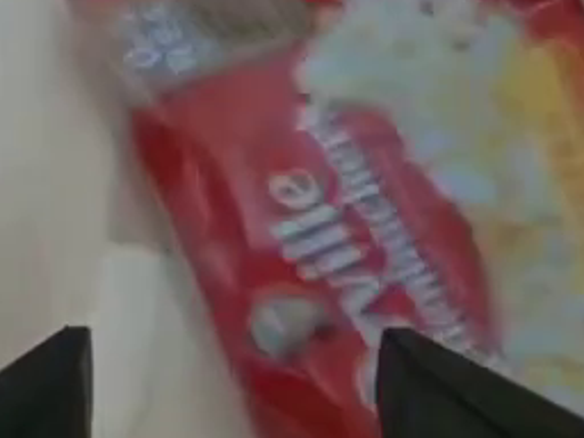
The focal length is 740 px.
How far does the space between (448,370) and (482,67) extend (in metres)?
0.085

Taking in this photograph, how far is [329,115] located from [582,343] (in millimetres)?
68

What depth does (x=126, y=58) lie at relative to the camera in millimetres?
154

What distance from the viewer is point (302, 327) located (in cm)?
14.2

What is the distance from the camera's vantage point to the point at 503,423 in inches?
3.12

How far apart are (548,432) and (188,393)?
3.37 inches

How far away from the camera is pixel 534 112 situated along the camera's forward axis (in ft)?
0.528

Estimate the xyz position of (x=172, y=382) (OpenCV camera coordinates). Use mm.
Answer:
(-25, 33, 148)

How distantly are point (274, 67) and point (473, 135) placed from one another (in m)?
0.042

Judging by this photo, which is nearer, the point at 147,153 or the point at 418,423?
the point at 418,423

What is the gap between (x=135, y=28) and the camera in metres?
0.156

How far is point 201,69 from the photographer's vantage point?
0.149m

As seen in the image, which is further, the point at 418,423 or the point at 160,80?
the point at 160,80

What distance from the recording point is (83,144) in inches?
5.93

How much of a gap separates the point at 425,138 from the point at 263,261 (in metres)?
0.041

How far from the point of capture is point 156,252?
15.1 centimetres

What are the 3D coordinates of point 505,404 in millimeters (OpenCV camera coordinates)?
(22, 20, 84)

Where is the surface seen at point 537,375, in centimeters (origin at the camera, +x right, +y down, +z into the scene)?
(4.6, 3.0, 15.3)

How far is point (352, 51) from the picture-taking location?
154mm

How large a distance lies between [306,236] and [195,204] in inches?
0.89
